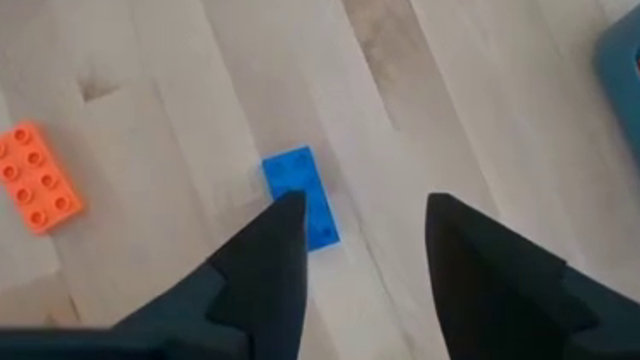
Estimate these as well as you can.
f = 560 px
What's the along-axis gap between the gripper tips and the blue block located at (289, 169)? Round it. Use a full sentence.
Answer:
The forward distance from the fingertips along the approach axis to the blue block located at (289, 169) is 23 cm.
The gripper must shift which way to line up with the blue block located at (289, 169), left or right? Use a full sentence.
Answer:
For alignment with the blue block located at (289, 169), the direction of travel is left.
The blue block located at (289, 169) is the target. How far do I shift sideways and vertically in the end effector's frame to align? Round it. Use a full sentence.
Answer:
In the gripper's frame, pointing the fingers straight at the blue block located at (289, 169) calls for a shift of 2 cm left and 9 cm down.
